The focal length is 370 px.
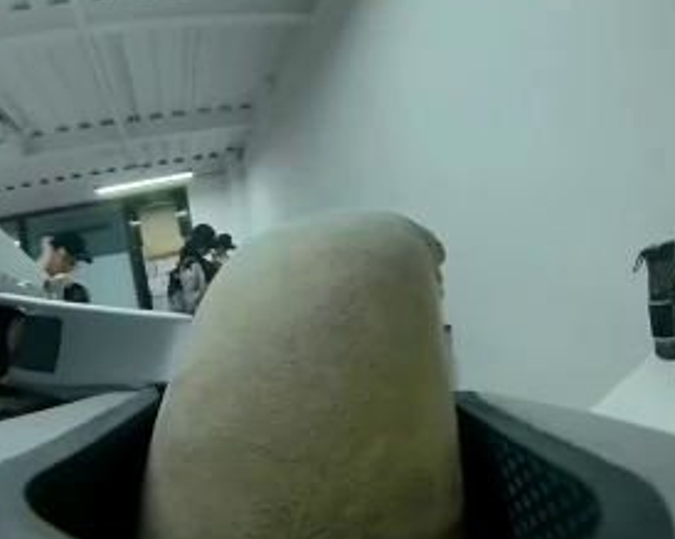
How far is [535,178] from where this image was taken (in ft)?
3.553

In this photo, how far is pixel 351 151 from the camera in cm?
208.9

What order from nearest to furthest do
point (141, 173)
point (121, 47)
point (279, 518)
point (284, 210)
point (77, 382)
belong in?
point (279, 518)
point (77, 382)
point (121, 47)
point (284, 210)
point (141, 173)

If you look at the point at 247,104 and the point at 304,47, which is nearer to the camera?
the point at 304,47

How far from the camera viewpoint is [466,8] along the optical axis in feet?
3.531

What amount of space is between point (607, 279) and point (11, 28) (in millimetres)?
3027

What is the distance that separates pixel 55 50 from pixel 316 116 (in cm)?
192.9

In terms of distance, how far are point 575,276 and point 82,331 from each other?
123.5cm

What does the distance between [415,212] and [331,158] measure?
0.891m

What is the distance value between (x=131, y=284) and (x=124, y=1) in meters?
4.042

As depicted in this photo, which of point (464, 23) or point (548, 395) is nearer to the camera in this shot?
point (464, 23)

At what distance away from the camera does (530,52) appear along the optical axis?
941 millimetres

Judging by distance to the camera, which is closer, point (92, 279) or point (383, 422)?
point (383, 422)

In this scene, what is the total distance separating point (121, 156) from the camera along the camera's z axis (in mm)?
3975

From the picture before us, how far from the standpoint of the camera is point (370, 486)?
79mm

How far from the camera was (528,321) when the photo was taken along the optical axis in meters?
1.262

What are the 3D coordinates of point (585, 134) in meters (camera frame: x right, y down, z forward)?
(0.688, -0.349, 0.889)

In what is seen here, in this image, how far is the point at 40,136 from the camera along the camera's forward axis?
2.879 m

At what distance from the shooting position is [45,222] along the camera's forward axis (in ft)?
14.036

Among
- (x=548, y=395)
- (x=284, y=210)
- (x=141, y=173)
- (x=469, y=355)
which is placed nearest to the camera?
(x=548, y=395)

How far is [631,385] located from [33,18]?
299.3 cm

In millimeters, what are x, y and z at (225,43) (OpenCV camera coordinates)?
(-840, -1719, 2422)

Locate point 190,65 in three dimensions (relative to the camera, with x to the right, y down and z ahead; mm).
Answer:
(-1187, -1655, 2594)
